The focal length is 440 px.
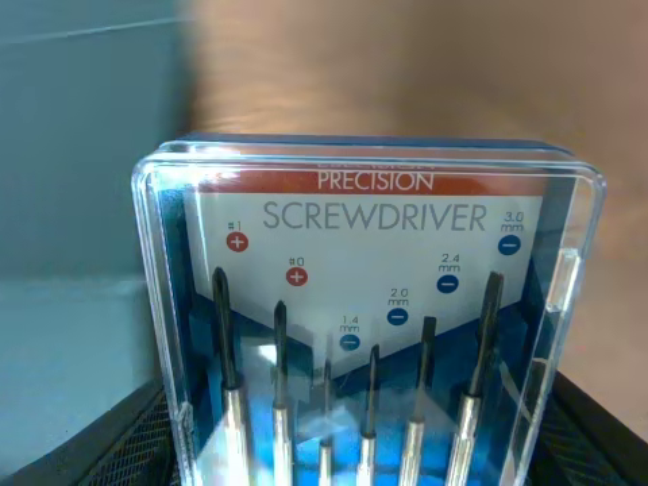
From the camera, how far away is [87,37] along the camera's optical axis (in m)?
0.289

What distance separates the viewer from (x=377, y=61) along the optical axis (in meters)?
0.268

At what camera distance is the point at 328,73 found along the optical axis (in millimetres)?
271

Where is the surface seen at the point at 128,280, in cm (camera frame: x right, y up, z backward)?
(-12.9, -2.5, -28.9)

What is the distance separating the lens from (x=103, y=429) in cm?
6.5

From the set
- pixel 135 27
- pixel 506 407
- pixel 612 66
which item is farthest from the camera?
pixel 135 27

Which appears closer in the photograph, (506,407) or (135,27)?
(506,407)

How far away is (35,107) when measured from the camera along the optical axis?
11.62 inches

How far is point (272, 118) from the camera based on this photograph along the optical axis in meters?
0.276

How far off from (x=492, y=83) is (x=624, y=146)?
84 mm

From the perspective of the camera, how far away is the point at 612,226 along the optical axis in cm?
25.5

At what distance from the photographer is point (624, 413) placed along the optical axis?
257 millimetres

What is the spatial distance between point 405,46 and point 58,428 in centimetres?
34.0

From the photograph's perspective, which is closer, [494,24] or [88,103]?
[494,24]

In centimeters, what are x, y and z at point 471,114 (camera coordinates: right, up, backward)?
(8.9, 7.7, -26.2)

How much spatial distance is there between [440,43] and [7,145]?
0.296 m

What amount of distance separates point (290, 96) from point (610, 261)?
21.6cm

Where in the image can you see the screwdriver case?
[366,336]
